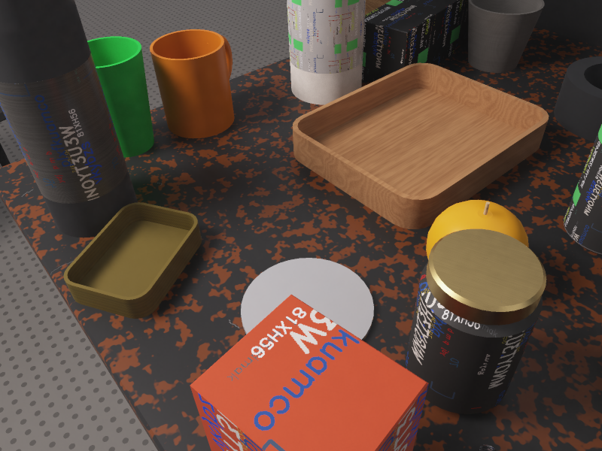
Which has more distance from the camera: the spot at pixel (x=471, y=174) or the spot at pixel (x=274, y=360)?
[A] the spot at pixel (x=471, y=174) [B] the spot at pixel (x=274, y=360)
[A] the spot at pixel (x=471, y=174)
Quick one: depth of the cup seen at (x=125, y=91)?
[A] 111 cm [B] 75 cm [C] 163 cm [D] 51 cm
[D] 51 cm
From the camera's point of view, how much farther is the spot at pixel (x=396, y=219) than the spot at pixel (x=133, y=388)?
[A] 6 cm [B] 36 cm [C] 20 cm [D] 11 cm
[D] 11 cm
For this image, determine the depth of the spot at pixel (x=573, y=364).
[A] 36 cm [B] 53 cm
[A] 36 cm
